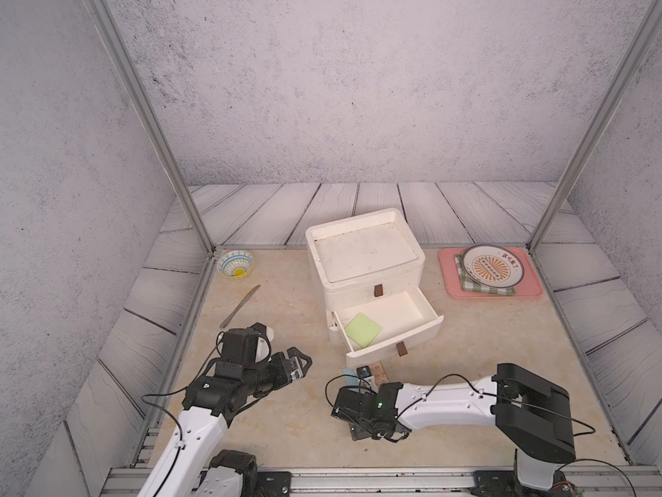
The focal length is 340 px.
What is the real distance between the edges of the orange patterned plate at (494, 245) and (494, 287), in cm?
16.6
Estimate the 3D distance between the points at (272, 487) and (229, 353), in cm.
35.7
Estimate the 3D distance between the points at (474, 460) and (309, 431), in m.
0.39
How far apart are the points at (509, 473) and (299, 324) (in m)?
0.65
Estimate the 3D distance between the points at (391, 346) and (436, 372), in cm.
20.4
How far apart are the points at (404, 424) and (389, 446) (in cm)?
27.9
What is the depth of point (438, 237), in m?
1.25
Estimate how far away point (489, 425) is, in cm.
49.4
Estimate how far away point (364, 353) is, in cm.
81.1
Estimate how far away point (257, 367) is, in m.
0.67
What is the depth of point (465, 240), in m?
1.27
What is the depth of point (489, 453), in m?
0.80
